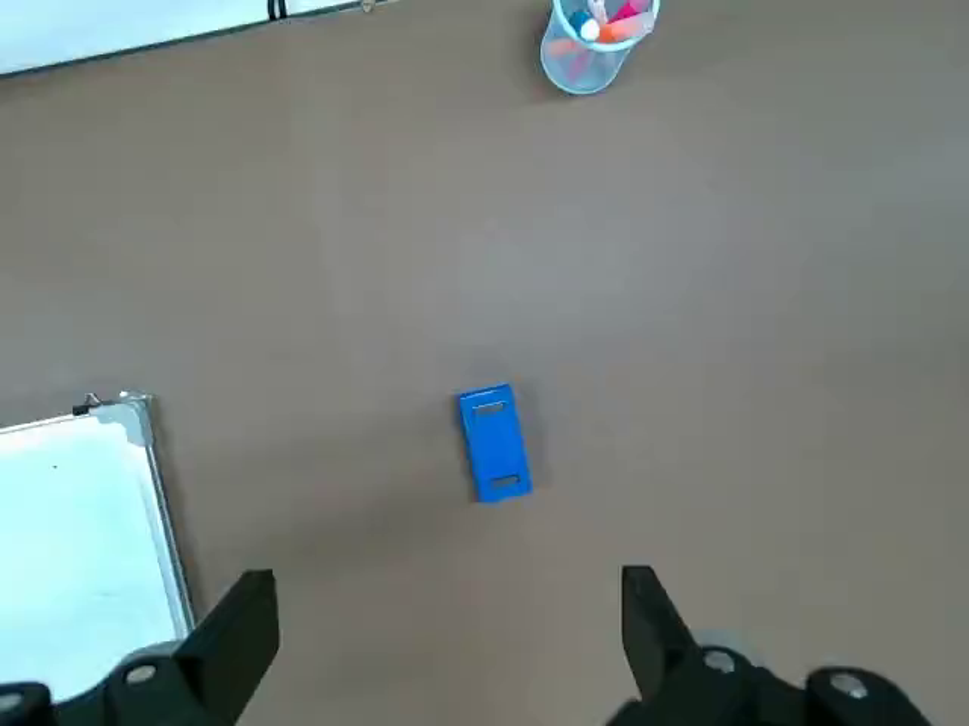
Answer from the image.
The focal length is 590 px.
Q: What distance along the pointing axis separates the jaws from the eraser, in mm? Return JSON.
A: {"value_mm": 399}
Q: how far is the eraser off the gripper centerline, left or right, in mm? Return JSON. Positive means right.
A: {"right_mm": 16}
